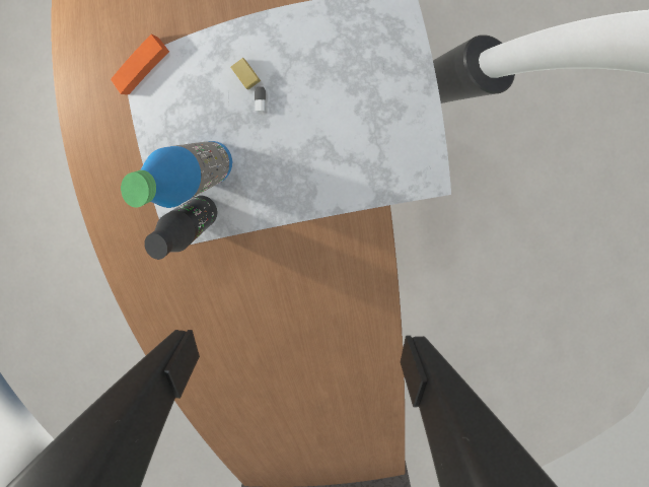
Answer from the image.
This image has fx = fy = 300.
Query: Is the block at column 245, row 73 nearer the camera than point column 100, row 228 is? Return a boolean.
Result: true
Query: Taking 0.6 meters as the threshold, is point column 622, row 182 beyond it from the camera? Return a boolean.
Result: true
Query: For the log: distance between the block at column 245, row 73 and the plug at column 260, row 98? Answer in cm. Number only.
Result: 4.1
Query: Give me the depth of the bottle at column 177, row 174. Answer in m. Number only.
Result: 0.251
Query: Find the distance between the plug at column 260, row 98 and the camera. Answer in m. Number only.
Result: 0.354
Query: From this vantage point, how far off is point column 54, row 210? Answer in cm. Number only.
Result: 130.2
